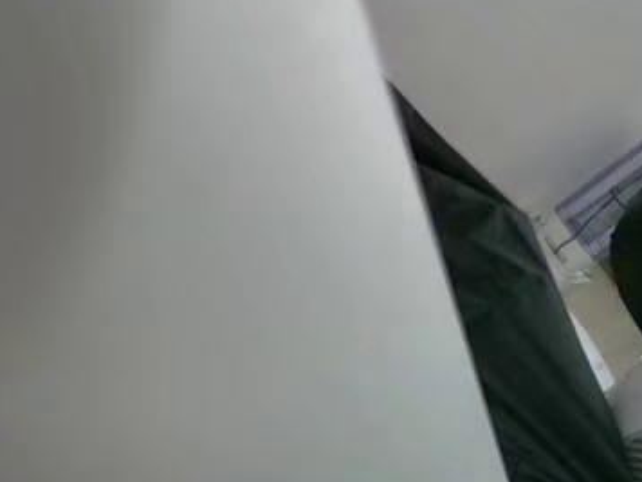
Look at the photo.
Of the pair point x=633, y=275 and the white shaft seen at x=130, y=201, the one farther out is point x=633, y=275.
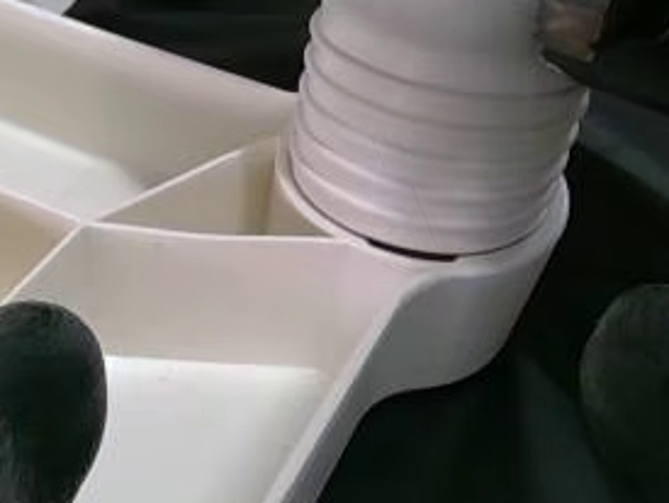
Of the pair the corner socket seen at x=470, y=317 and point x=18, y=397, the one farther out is the corner socket seen at x=470, y=317.
